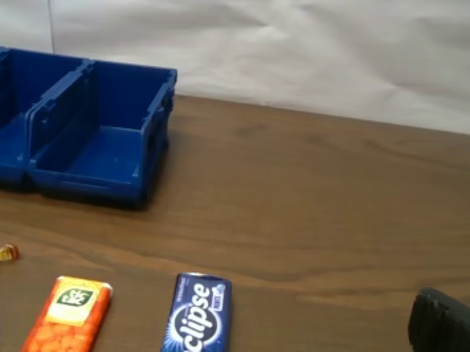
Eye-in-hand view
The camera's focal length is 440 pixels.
In the image, the sideways direction away from the orange pack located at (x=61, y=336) for the gripper is right.
To avoid the blue tray located at (x=32, y=123), the gripper should sidestep right.
Looking at the image, the blue tray located at (x=32, y=123) is positioned relative to the orange pack in this vertical direction: up.
